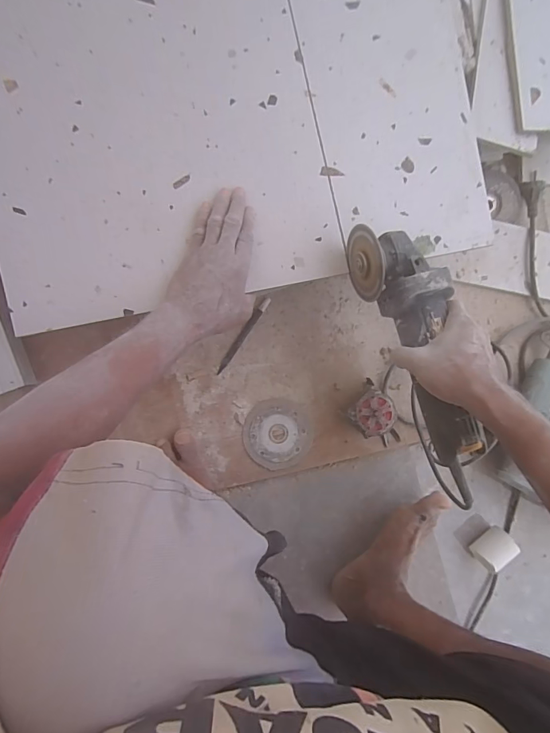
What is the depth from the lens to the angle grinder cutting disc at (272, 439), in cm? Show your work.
Edge pixels: (274, 399), (274, 471)
Actual size across the view: about 10.7 cm
Size in pixels = 471 - 399 = 72 px
Focal length: about 390 px
Distance = focal length * actual size / size in pixels = 390 * 10.7 / 72 = 58.0 cm
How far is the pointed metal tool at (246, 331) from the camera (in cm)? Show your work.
Edge pixels: (268, 297), (216, 373)
Actual size across the view: about 13.6 cm
Size in pixels = sqrt((268 - 216)^2 + (373 - 297)^2) = 92 px
Distance = focal length * actual size / size in pixels = 390 * 13.6 / 92 = 57.7 cm
